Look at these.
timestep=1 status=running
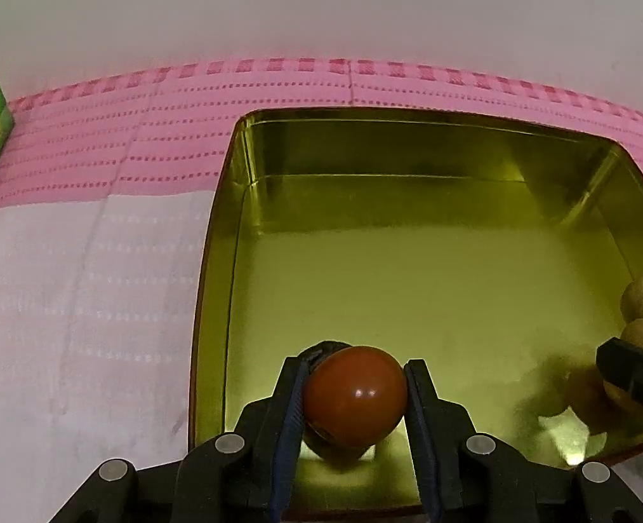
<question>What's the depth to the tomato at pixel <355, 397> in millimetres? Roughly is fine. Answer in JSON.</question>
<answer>{"estimate_mm": 97}</answer>
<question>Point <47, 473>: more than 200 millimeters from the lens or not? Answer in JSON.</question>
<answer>{"estimate": false}</answer>
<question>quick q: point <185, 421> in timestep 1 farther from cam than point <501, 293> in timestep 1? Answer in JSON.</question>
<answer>{"estimate": false}</answer>
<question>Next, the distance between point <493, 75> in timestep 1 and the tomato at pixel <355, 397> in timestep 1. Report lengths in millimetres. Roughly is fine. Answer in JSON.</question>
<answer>{"estimate_mm": 319}</answer>
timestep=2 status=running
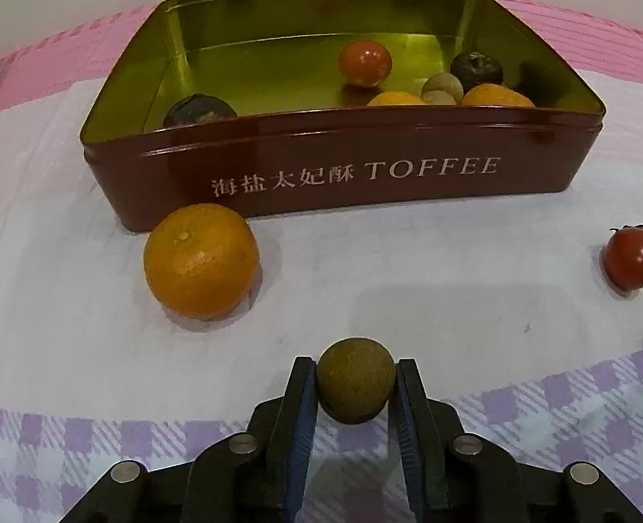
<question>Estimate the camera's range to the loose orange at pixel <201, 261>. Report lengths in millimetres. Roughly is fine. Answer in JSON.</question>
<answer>{"estimate_mm": 119}</answer>
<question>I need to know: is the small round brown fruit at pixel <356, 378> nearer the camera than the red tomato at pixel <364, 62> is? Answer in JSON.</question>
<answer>{"estimate": true}</answer>
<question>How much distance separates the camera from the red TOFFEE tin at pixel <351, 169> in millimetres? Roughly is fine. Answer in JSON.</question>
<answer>{"estimate_mm": 147}</answer>
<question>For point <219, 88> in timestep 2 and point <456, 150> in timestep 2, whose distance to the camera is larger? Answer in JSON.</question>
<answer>{"estimate": "point <219, 88> in timestep 2"}</answer>
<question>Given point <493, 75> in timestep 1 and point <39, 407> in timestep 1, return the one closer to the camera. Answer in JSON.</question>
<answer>{"estimate": "point <39, 407> in timestep 1"}</answer>
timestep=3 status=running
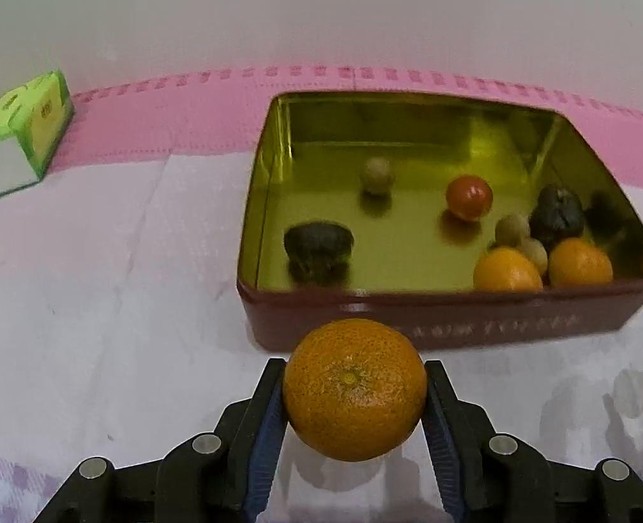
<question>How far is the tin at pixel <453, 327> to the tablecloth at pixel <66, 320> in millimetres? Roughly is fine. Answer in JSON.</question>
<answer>{"estimate_mm": 219}</answer>
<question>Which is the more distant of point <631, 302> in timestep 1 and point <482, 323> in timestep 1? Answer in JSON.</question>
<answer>{"estimate": "point <482, 323> in timestep 1"}</answer>
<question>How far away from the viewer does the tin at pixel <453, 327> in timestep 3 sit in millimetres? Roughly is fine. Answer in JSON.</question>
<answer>{"estimate_mm": 171}</answer>
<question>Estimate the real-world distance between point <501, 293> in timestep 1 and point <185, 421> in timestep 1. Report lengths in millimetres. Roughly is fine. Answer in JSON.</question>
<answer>{"estimate_mm": 159}</answer>
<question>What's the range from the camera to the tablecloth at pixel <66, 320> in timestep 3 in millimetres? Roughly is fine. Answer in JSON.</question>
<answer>{"estimate_mm": 199}</answer>
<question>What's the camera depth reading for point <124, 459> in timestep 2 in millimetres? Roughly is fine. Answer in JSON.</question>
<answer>{"estimate_mm": 108}</answer>
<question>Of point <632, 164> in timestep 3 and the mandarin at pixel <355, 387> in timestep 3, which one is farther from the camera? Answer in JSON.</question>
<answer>{"estimate": "point <632, 164> in timestep 3"}</answer>
